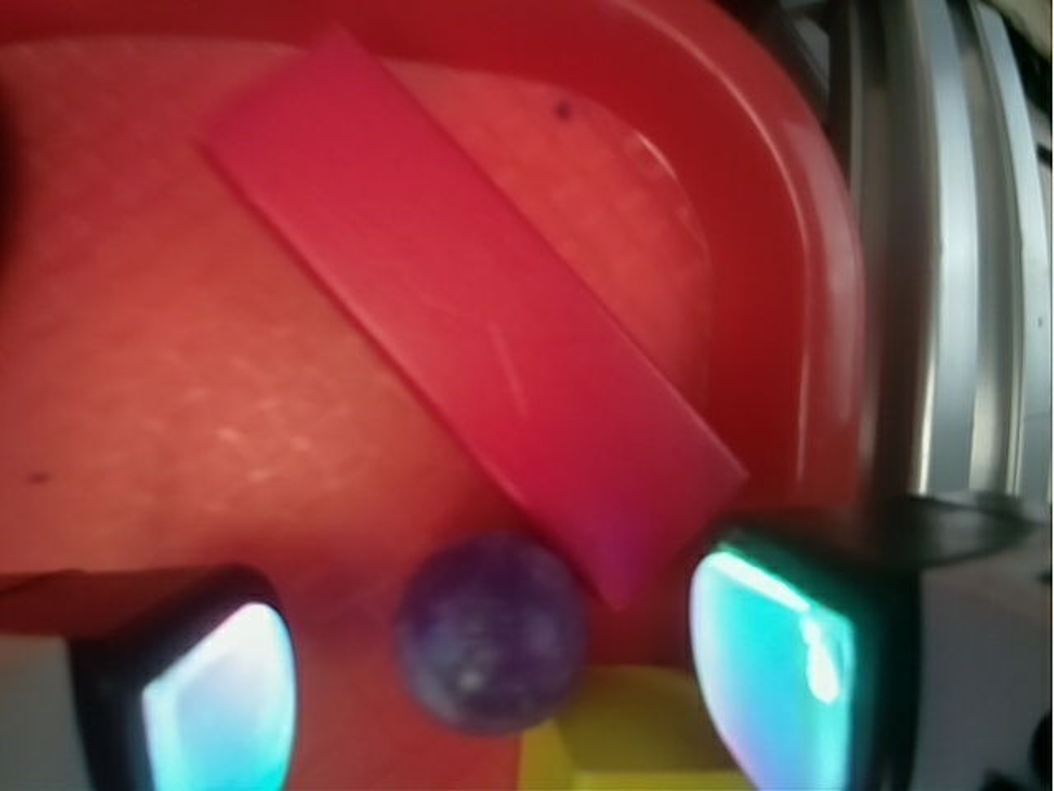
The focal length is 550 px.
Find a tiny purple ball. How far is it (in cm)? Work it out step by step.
Location: (491, 630)
Opposite edges: (492, 533), (492, 734)
Span in pixels = 734 - 533 = 201 px
Actual span: about 2.4 cm
Distance from the camera = focal length * actual span / span in pixels = 550 * 2.4 / 201 = 6.6 cm
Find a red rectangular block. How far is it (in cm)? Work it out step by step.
Location: (419, 246)
Opposite edges: (269, 77), (683, 545)
Span in pixels = sqrt((683 - 269)^2 + (545 - 77)^2) = 625 px
Actual span: about 9.2 cm
Distance from the camera = focal length * actual span / span in pixels = 550 * 9.2 / 625 = 8.1 cm
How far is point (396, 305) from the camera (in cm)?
7.6
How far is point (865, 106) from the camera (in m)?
0.094
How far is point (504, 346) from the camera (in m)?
0.077
